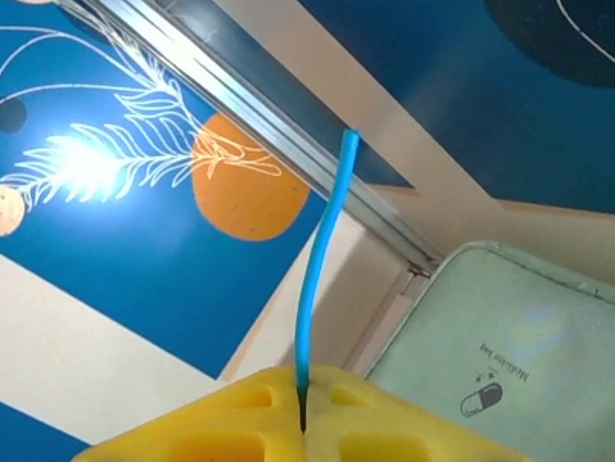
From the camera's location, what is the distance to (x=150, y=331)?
67.2 cm

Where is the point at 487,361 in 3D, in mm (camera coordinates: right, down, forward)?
(146, 105, 499)

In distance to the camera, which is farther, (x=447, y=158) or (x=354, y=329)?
(x=354, y=329)

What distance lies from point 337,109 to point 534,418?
311 millimetres

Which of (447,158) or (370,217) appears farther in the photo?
(370,217)

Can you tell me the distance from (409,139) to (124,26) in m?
0.312

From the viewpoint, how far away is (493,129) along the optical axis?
1.413 feet

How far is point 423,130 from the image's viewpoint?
503 mm

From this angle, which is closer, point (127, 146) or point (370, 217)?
point (127, 146)

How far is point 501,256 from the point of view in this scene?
1.795ft

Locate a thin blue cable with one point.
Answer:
[318,253]

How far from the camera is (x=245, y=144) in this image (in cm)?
69.2

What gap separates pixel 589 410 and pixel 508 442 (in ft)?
0.209

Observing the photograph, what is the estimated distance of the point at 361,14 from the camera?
1.296ft

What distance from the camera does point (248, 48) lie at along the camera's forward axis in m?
0.559

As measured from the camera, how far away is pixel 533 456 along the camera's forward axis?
427 millimetres

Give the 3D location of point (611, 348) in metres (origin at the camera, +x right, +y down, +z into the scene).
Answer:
(0.210, 0.080, 0.425)

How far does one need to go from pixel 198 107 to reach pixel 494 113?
0.358 m
